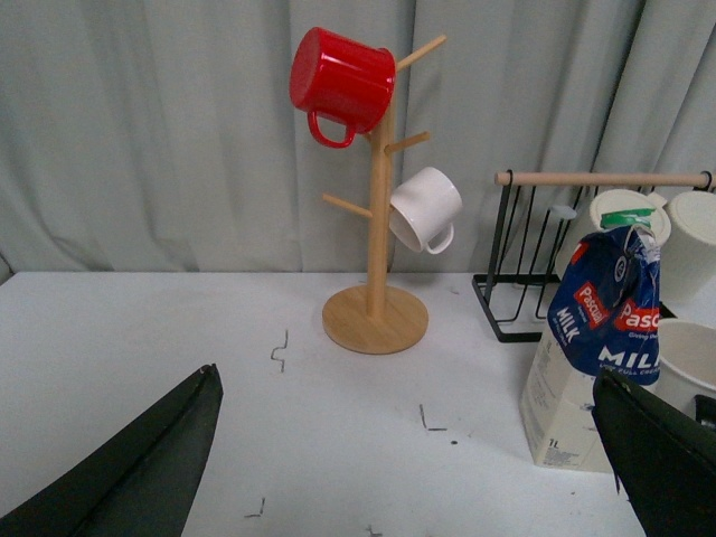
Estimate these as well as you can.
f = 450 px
Quick one: depth of the spot at pixel (346, 348) (centimeters)? A rough figure will do.
Somewhere near 50 cm.

i need the depth for the spot at pixel (299, 22)
Give it in centimeters. A rough figure will do.
The depth is 44 cm.

am i right that the spot at pixel (638, 124) is further from camera than the spot at pixel (492, 465)
yes

Of the spot at pixel (632, 232) and the spot at pixel (29, 129), which is a longer way from the camera?
The more distant is the spot at pixel (29, 129).

